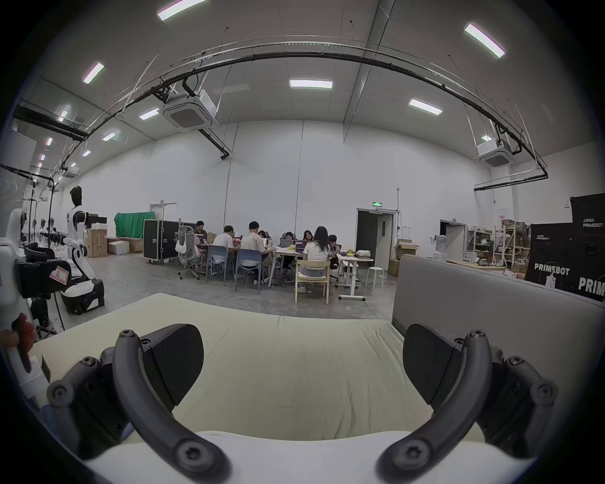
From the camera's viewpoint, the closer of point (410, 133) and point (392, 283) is point (392, 283).
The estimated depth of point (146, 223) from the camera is 4.0 meters.
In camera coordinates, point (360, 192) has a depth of 5.9 meters.
